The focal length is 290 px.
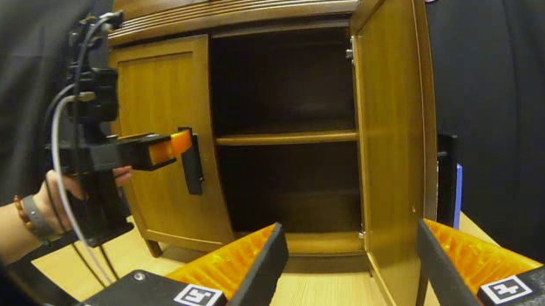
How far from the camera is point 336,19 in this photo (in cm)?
43.8

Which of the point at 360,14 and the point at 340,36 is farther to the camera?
the point at 340,36

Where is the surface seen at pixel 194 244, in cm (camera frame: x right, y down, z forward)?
(-20.8, 26.9, 66.1)

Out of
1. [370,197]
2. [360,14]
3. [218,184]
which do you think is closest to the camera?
[360,14]

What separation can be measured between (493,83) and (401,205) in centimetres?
94.1

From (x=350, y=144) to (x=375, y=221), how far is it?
19.32 inches

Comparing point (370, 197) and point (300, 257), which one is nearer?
point (370, 197)

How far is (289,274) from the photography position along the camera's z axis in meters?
0.653

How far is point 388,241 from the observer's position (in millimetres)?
340

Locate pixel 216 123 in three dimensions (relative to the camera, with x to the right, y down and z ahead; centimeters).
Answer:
(-11.9, -6.6, 57.8)

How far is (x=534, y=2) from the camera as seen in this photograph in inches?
21.66

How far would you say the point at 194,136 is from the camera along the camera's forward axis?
556 mm

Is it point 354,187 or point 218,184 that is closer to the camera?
point 218,184

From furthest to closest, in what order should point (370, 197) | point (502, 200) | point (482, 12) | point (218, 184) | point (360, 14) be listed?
point (502, 200)
point (482, 12)
point (218, 184)
point (370, 197)
point (360, 14)

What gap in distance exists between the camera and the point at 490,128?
829 mm

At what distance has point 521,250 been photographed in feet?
2.780

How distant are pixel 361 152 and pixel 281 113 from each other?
18.90 inches

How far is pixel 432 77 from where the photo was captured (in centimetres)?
17.1

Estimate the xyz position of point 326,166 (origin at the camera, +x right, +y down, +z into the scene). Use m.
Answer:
(0.178, 0.055, 0.921)

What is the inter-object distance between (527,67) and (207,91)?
1.161m

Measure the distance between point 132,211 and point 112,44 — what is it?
46.6 cm

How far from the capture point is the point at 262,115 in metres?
0.925

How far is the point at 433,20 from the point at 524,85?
50.8 cm
